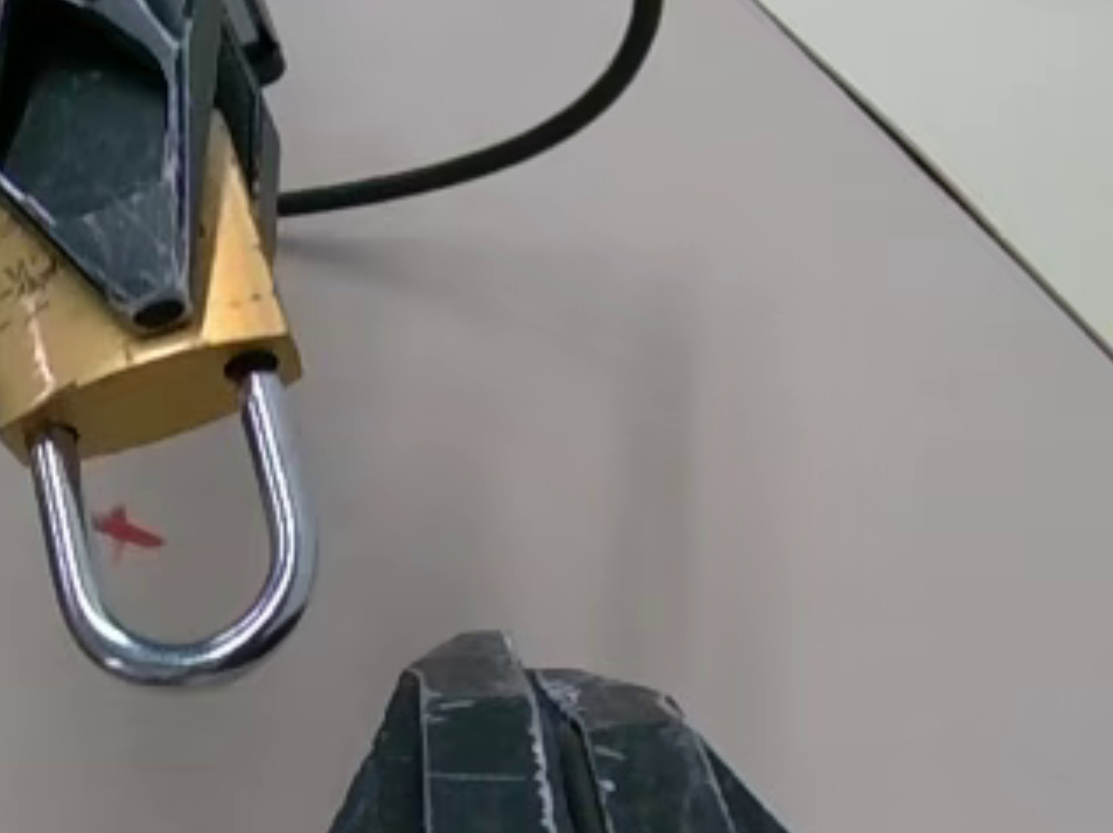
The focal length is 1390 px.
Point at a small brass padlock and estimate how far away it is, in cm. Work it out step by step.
Location: (78, 383)
Endpoints: (20, 456), (280, 387)
Span in pixels = sqrt((280 - 20)^2 + (456 - 387)^2) = 269 px
Actual span: about 2.2 cm
Depth = focal length * actual span / span in pixels = 1390 * 2.2 / 269 = 11.4 cm
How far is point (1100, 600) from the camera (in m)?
0.265
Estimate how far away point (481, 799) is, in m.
0.072
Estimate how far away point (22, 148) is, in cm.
11.0
